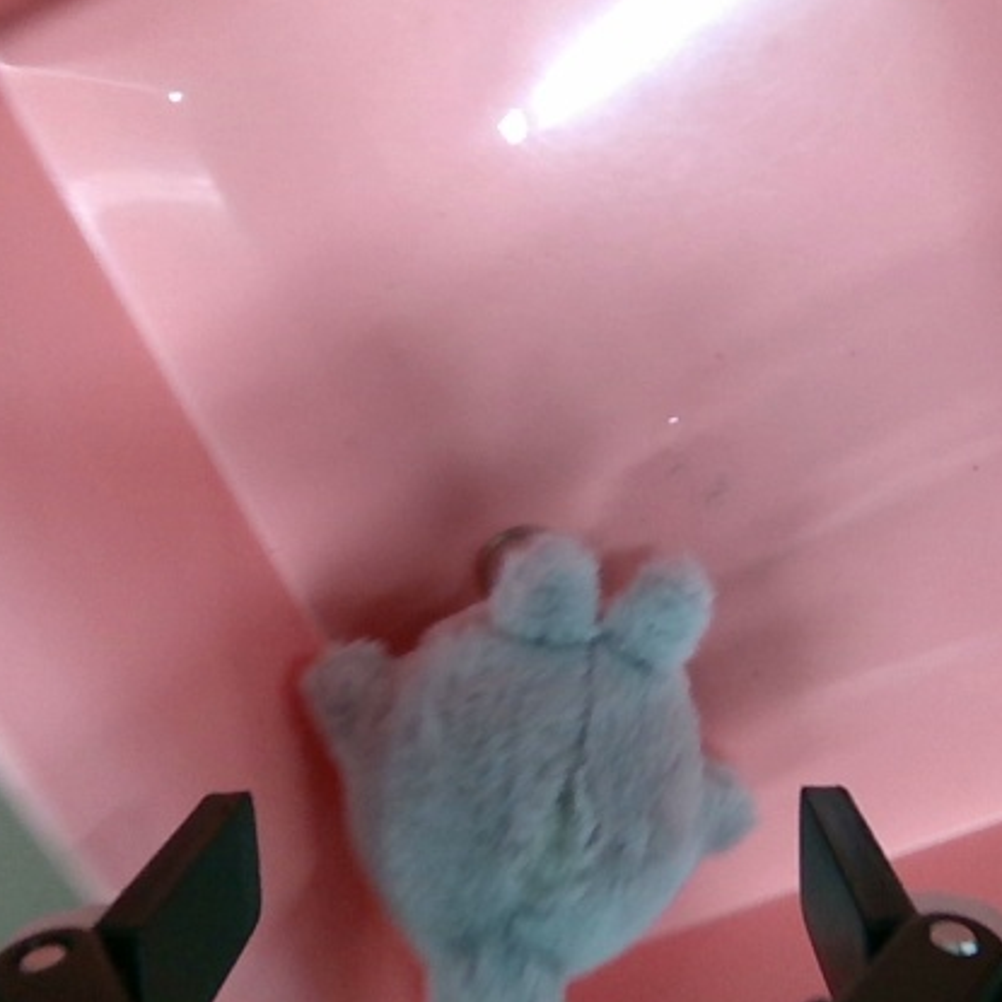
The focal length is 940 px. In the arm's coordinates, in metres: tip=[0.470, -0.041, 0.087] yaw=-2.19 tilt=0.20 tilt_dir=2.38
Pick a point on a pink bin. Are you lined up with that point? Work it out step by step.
Pink bin: pixel (865, 245)
Going straight down, the gripper lands at: (545, 668)
Error right in the image ≈ 0.076 m
Error up in the image ≈ 0.088 m
Image right, in the arm's axes = (cos(yaw), sin(yaw)) = (cos(-2.19), sin(-2.19)) = (-0.580, -0.814)
Image up, in the arm's axes = (-sin(yaw), cos(yaw)) = (0.814, -0.580)
Move = error right × image right + error up × image up = 0.076 × (-0.580, -0.814) + 0.088 × (0.814, -0.580) = (0.028, -0.113) m
Target = tip + move = (0.470, -0.041) + (0.028, -0.113) = (0.498, -0.154) m
Length of the move = √(0.028² + (-0.113)²) = 0.116 m
Lined up (within 0.02 m)? 0.116 ≥ 0.02, so no
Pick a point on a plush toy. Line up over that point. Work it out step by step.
Plush toy: pixel (539, 800)
Going straight down, the gripper lands at: (545, 668)
Error right in the image ≈ -0.001 m
Error up in the image ≈ -0.024 m
Image right, in the arm's axes = (cos(yaw), sin(yaw)) = (cos(-2.19), sin(-2.19)) = (-0.580, -0.814)
Image up, in the arm's axes = (-sin(yaw), cos(yaw)) = (0.814, -0.580)
Move = error right × image right + error up × image up = -0.001 × (-0.580, -0.814) + (-0.024) × (0.814, -0.580) = (-0.019, 0.015) m
Target = tip + move = (0.470, -0.041) + (-0.019, 0.015) = (0.451, -0.026) m
Length of the move = √((-0.019)² + 0.015²) = 0.024 m
Lined up before the move (within 0.02 m)? 0.024 ≥ 0.02, so no
